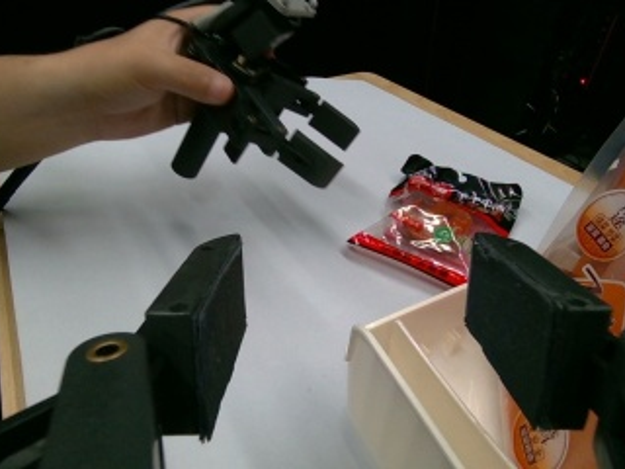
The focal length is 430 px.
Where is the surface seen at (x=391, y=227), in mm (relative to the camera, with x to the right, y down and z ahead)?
(66, -6, 353)

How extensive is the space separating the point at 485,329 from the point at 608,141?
7.22 inches

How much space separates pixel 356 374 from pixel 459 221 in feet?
0.669

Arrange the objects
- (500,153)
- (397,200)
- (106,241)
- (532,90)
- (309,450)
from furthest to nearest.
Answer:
(532,90), (500,153), (397,200), (106,241), (309,450)

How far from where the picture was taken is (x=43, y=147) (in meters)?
0.315

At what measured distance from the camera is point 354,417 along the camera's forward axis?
219mm

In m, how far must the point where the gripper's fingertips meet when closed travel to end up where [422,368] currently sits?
0.110

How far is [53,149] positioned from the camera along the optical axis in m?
0.319

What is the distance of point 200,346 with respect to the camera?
0.070 metres

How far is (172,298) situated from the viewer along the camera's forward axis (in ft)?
0.243

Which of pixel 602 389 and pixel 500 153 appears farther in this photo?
pixel 500 153

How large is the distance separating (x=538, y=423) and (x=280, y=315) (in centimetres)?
23.0

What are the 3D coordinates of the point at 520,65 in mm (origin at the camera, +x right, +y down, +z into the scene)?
(744, -604, 1494)

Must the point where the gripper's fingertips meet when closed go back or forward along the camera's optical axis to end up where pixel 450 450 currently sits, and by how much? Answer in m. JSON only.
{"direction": "forward", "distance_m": 0.025}

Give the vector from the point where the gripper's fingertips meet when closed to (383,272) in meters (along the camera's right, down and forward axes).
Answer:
(0.045, 0.021, 0.220)

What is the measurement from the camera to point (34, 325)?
28.4cm

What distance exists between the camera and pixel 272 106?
32.0 centimetres

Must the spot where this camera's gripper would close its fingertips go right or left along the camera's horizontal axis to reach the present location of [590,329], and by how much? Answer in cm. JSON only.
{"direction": "right", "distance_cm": 3.4}

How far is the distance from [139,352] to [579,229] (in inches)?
8.53

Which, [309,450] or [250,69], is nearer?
[309,450]

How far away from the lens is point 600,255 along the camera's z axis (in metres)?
0.195

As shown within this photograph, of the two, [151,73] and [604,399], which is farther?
[151,73]

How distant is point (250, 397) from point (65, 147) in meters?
0.233

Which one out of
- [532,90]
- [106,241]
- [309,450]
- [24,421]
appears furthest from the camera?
[532,90]

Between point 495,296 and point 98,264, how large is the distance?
0.316 meters

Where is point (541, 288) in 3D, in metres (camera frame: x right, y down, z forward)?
(0.041, 0.010, 0.074)

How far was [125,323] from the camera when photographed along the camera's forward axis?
287 mm
